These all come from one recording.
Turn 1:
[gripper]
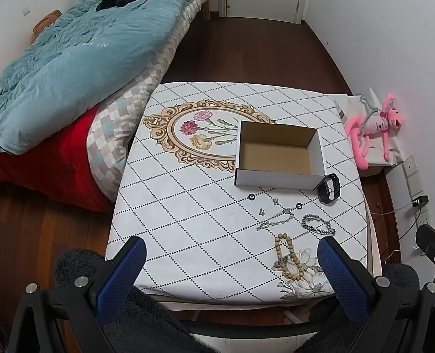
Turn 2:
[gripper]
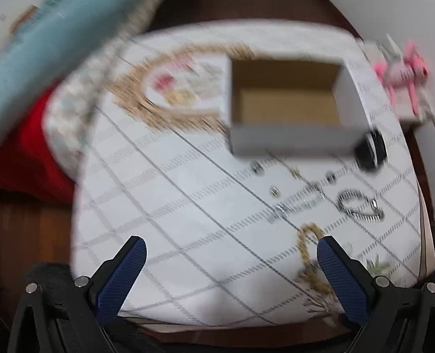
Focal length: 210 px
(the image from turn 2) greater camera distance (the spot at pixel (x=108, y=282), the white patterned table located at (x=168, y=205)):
The white patterned table located at (x=168, y=205)
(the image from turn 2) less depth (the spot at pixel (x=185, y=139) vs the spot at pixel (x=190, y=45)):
The spot at pixel (x=185, y=139)
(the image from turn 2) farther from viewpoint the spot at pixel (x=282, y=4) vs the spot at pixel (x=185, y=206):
The spot at pixel (x=282, y=4)
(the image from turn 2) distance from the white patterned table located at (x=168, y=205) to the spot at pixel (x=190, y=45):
12.9 inches
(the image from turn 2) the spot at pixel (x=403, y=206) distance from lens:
8.5 inches
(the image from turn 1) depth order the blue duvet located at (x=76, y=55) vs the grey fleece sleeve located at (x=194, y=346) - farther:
The blue duvet
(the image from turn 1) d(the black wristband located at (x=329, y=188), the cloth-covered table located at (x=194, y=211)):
11.9 inches
